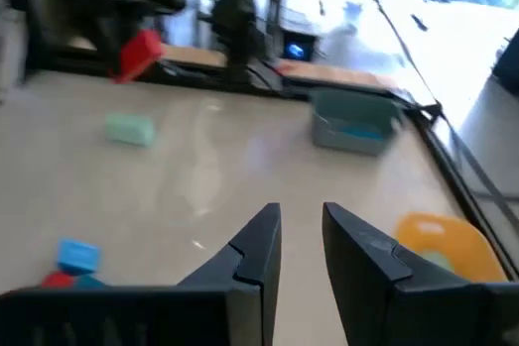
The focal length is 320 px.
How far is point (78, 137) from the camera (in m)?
0.47
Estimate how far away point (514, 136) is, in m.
2.34
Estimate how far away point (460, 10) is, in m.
4.05
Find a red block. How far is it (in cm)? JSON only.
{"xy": [142, 52], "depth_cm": 31.3}
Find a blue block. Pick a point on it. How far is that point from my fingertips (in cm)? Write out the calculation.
Where the fingertips would meet: at (308, 219), depth ≈ 10.9 cm
Blue block: at (77, 256), depth ≈ 31.9 cm
Ahead = object depth − fingertip depth = 31.9 − 10.9 = 21.0 cm
Right of the fingertips ≈ -21.0 cm
Down from the fingertips ≈ 7.3 cm
Distance = √(ahead² + right² + down²) = √(21.0² + (-21.0)² + 7.3²) = 30.6 cm
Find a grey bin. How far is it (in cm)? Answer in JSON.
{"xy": [355, 118], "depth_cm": 58.9}
